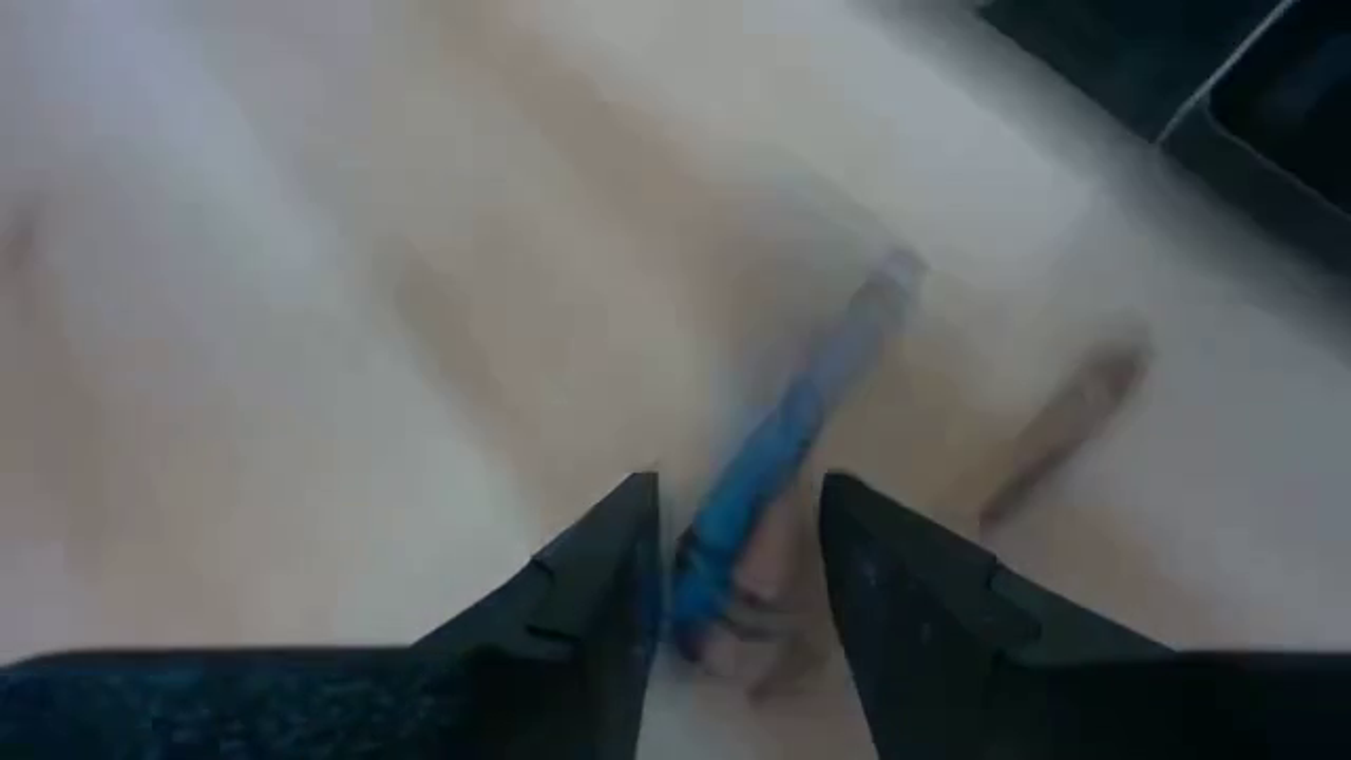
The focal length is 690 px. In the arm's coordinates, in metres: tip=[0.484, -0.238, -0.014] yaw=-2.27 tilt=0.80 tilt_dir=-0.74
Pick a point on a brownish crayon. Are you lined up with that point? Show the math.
Brownish crayon: at (1069, 429)
Spot straight below the gripper: (744, 505)
Gap right in the picture ≈ 0.049 m
Gap up in the picture ≈ 0.009 m
Picture right, in the arm's axes = (cos(yaw), sin(yaw)) = (cos(-2.27), sin(-2.27)) = (-0.644, -0.765)
Picture up, in the arm's axes = (-sin(yaw), cos(yaw)) = (0.765, -0.644)
Move = gap right × picture right + gap up × picture up = 0.049 × (-0.644, -0.765) + 0.009 × (0.765, -0.644) = (-0.025, -0.043) m
New position = tip + move = (0.484, -0.238) + (-0.025, -0.043) = (0.459, -0.281) m
Length of the move = √((-0.025)² + (-0.043)²) = 0.050 m
Lined up (within 0.02 m)? 0.050 ≥ 0.02, so no
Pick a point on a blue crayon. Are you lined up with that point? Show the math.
Blue crayon: at (786, 442)
Spot straight below the gripper: (744, 505)
Gap right in the picture ≈ 0.005 m
Gap up in the picture ≈ 0.006 m
Picture right, in the arm's axes = (cos(yaw), sin(yaw)) = (cos(-2.27), sin(-2.27)) = (-0.644, -0.765)
Picture up, in the arm's axes = (-sin(yaw), cos(yaw)) = (0.765, -0.644)
Move = gap right × picture right + gap up × picture up = 0.005 × (-0.644, -0.765) + 0.006 × (0.765, -0.644) = (0.001, -0.008) m
New position = tip + move = (0.484, -0.238) + (0.001, -0.008) = (0.485, -0.246) m
Length of the move = √(0.001² + (-0.008)²) = 0.008 m
Lined up (within 0.02 m)? 0.008 < 0.02, so yes
